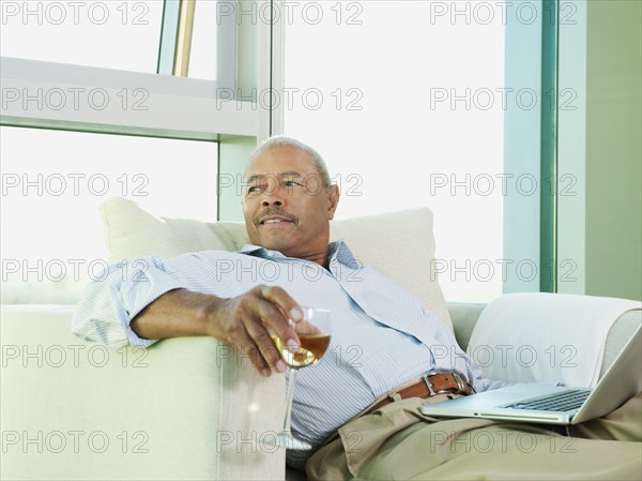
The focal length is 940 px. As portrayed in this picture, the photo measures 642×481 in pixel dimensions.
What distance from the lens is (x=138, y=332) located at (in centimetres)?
145

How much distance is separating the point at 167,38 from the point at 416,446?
80.3 inches

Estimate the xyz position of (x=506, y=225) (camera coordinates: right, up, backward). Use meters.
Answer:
(0.77, 0.06, -3.91)

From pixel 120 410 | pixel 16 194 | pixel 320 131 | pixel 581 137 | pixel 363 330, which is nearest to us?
pixel 120 410

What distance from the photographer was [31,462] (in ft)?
5.60

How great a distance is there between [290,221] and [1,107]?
0.96m

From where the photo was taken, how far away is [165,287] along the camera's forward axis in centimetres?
147

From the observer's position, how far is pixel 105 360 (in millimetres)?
1549

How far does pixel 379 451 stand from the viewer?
1599mm

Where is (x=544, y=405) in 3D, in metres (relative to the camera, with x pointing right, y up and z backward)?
(0.39, -0.29, -1.66)

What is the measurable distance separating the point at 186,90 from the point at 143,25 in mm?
274

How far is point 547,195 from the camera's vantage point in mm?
3963

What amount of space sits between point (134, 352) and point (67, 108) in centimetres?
140

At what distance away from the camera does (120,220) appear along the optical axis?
1979 mm

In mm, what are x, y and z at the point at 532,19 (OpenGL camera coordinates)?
(889, 927, -3969)

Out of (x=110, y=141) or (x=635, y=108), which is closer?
(x=110, y=141)

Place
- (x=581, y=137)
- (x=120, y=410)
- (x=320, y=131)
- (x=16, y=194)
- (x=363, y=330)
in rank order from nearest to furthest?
(x=120, y=410) → (x=363, y=330) → (x=16, y=194) → (x=320, y=131) → (x=581, y=137)

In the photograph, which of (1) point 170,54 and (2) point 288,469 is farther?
(1) point 170,54

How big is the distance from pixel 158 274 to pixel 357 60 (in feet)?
6.97

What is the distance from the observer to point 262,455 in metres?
1.42

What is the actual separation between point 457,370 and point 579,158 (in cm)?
215

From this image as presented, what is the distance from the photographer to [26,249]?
9.18 feet
